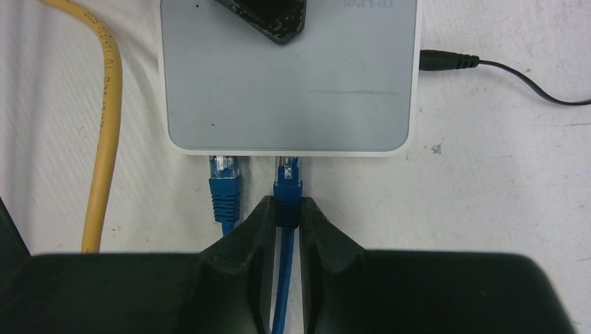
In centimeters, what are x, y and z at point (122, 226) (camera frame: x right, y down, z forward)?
(-9.1, 3.2, 16.0)

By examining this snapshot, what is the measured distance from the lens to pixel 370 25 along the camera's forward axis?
11.4 cm

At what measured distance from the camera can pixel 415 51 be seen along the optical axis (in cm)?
11.5

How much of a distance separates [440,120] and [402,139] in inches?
1.30

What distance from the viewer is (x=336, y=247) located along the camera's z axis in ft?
0.275

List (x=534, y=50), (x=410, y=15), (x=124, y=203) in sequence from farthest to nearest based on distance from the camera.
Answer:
(x=124, y=203)
(x=534, y=50)
(x=410, y=15)

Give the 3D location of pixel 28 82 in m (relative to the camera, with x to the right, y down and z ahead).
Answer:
(-0.131, -0.042, 0.148)

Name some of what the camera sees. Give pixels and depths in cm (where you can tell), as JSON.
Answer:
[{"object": "switch port", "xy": [287, 154], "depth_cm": 12.7}, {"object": "yellow cable", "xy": [104, 125]}, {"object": "blue plug", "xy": [287, 182], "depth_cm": 13.8}, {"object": "black barrel plug", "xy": [446, 61], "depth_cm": 12.7}, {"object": "box", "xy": [286, 83], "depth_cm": 12.0}, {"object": "black power cable", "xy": [516, 73]}]

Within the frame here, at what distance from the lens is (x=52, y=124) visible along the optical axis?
0.152 meters

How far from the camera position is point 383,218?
5.95 inches

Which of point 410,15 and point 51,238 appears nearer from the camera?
point 410,15

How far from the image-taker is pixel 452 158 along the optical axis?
0.144 meters

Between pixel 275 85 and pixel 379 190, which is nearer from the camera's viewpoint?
pixel 275 85

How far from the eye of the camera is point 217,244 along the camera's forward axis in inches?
3.41

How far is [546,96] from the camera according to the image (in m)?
0.136

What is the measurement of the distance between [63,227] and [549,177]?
25.0 cm

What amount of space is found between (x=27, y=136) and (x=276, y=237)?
138 millimetres
